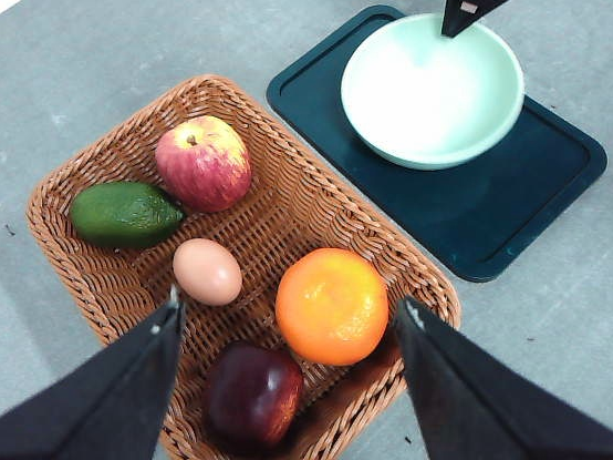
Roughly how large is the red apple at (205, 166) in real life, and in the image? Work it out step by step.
Physical size: about 7.6 cm
Opposite edges: (184, 122), (225, 208)
Apparent size = sqrt((225 - 184)^2 + (208 - 122)^2) = 95 px
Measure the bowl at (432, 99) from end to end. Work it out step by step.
Physical size: about 13.9 cm
Opposite edges: (354, 129), (512, 50)
Apparent size = sqrt((512 - 354)^2 + (129 - 50)^2) = 177 px
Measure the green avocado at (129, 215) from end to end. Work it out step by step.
Physical size: about 8.5 cm
Opposite edges: (70, 215), (183, 215)
Apparent size = 183 - 70 = 113 px
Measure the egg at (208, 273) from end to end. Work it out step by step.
Physical size: about 5.9 cm
Opposite edges: (180, 244), (234, 299)
Apparent size = sqrt((234 - 180)^2 + (299 - 244)^2) = 77 px
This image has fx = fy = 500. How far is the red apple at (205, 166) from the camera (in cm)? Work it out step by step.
Depth = focal length * physical size / apparent size = 500 * 7.6 / 95 = 40.0 cm
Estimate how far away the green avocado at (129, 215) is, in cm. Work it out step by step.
Depth = focal length * physical size / apparent size = 500 * 8.5 / 113 = 37.6 cm
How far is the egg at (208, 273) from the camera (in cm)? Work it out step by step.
Depth = focal length * physical size / apparent size = 500 * 5.9 / 77 = 38.3 cm
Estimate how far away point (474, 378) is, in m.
0.088
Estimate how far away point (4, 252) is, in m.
0.456
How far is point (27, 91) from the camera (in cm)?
54.6
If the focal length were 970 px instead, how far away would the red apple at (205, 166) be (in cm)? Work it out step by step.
Depth = focal length * physical size / apparent size = 970 * 7.6 / 95 = 77.6 cm
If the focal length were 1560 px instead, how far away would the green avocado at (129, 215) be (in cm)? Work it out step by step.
Depth = focal length * physical size / apparent size = 1560 * 8.5 / 113 = 117.3 cm
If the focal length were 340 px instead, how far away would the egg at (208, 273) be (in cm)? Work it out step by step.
Depth = focal length * physical size / apparent size = 340 * 5.9 / 77 = 26.1 cm
